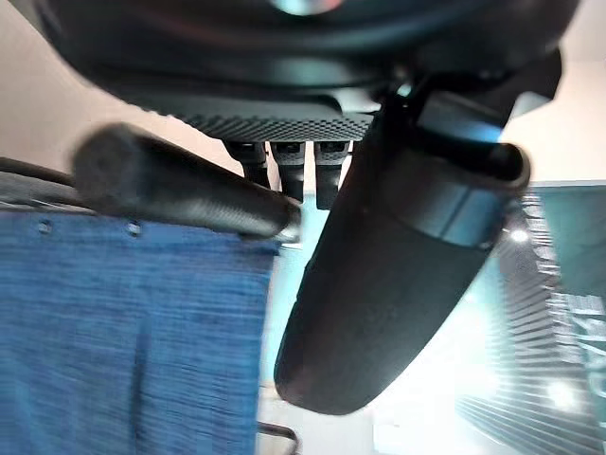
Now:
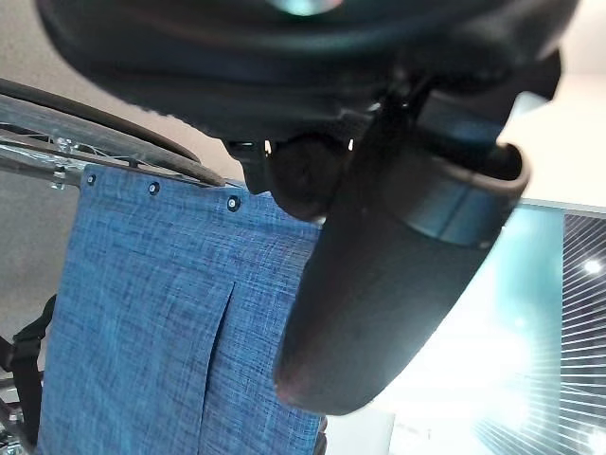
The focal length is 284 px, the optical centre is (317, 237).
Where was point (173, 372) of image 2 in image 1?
[93, 425]
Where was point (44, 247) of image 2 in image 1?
out of view
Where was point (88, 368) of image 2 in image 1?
[5, 441]
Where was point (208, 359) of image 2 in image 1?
[129, 403]
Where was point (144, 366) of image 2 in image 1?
[61, 427]
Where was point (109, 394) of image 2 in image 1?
out of view
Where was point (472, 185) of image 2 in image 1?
on the gripper
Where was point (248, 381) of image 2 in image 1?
[172, 416]
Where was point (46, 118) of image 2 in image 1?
out of view
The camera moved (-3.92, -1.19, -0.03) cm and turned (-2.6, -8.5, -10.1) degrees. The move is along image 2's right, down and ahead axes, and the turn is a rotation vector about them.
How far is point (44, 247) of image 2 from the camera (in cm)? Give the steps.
Same point in image 1: out of view, so can't triangulate
Depth by eye: about 57.5 cm
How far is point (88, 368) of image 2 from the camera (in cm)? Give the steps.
Same point in image 1: (5, 441)
Lens distortion: too large to triangulate
Depth by eye: about 32.3 cm
